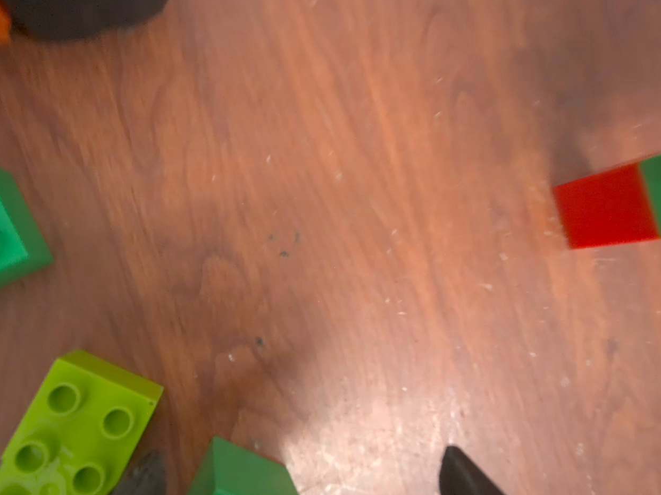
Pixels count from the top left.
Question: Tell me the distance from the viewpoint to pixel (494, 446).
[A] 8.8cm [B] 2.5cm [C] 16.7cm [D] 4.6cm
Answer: [C]

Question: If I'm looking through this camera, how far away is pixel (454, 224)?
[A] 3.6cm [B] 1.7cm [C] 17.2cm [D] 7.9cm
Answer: [C]

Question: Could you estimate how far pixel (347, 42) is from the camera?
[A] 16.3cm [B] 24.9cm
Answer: [A]

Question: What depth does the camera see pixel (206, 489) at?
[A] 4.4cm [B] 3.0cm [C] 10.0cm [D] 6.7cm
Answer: [C]

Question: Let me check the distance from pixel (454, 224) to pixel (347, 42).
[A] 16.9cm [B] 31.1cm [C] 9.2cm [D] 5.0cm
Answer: [C]

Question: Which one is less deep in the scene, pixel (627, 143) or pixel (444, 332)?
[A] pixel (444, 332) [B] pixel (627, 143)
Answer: [A]

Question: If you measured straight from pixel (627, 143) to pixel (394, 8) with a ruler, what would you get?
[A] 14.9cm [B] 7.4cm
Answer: [A]

